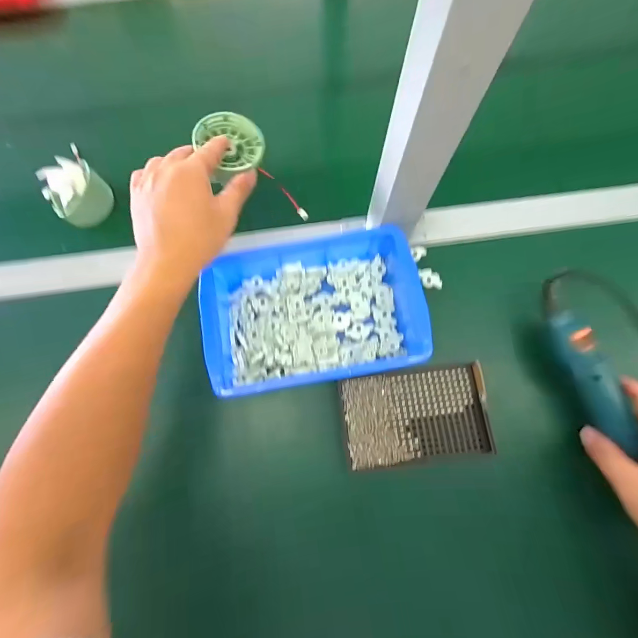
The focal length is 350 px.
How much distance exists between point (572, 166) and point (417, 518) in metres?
0.87

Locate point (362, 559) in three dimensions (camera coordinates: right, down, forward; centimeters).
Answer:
(5.1, 28.8, 42.9)

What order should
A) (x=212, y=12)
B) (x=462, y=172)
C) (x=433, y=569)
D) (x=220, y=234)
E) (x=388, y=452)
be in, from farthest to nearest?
(x=462, y=172)
(x=212, y=12)
(x=433, y=569)
(x=388, y=452)
(x=220, y=234)

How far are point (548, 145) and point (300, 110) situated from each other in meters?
0.62

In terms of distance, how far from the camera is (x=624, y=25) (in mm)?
1264

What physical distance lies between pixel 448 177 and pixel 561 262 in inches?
17.29

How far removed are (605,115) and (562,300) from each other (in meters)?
0.68

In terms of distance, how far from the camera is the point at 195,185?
275mm

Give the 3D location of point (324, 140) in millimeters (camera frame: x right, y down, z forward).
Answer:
(10, -387, 760)

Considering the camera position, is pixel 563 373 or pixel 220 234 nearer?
pixel 220 234

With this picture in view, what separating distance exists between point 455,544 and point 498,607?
6.5 cm

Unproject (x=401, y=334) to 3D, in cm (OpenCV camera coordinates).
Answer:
(8.4, 1.5, 36.7)

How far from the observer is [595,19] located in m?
1.29

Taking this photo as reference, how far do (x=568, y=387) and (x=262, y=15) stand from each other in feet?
2.54

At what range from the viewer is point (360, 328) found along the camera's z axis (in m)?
0.38

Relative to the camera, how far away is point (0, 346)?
15.38 inches

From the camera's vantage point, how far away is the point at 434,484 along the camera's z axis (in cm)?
44.3

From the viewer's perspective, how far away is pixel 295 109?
73.0 centimetres

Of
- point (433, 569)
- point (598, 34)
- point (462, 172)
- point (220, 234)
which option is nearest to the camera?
point (220, 234)

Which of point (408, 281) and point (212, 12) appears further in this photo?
point (212, 12)

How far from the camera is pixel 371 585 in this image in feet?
1.37

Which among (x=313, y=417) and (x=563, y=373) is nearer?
(x=563, y=373)

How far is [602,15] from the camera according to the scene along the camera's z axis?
127.3cm
